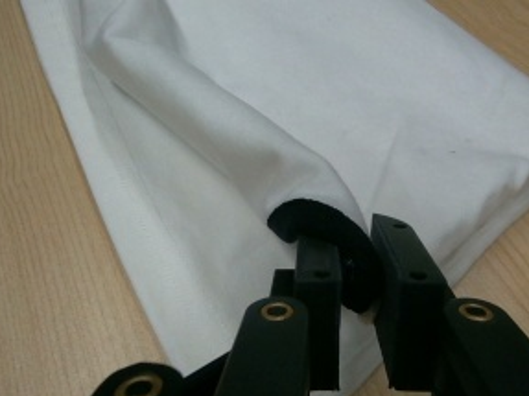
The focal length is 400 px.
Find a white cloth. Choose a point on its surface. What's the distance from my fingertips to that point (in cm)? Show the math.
Where the fingertips would meet: at (346, 244), depth ≈ 11.2 cm
White cloth: at (417, 105), depth ≈ 18.2 cm
Ahead = object depth − fingertip depth = 18.2 − 11.2 = 7.0 cm
Right of the fingertips ≈ 3.8 cm
Down from the fingertips ≈ -5.9 cm
Distance = √(ahead² + right² + down²) = √(7.0² + 3.8² + (-5.9)²) = 9.9 cm
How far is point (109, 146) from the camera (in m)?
0.168
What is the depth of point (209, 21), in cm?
20.9
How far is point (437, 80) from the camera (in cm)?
19.2
